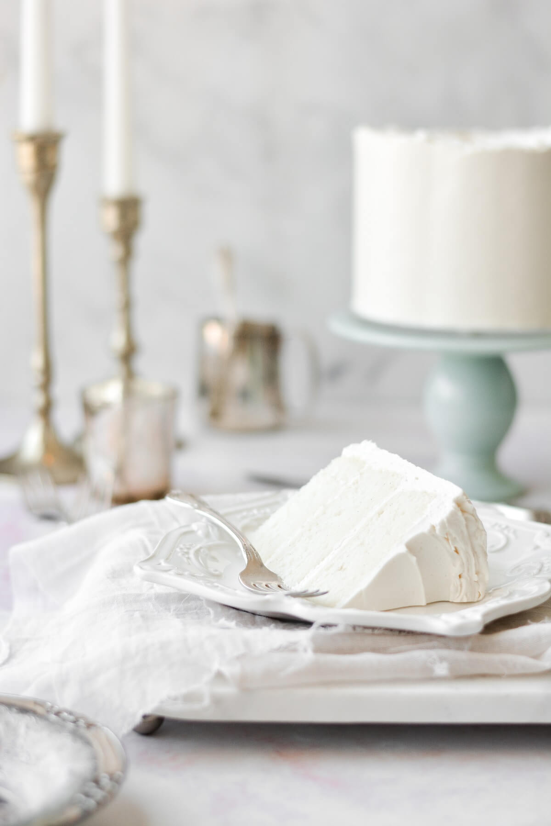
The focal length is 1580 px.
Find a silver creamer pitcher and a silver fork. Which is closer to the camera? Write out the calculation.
Silver creamer pitcher: at (250, 375), depth ≈ 124.2 cm
Silver fork: at (255, 561), depth ≈ 77.4 cm
Compare the depths: 77.4 < 124.2
Answer: silver fork
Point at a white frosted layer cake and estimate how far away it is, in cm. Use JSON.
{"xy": [377, 534], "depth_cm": 76.8}
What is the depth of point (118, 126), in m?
1.159
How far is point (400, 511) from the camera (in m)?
0.770
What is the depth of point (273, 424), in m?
1.262
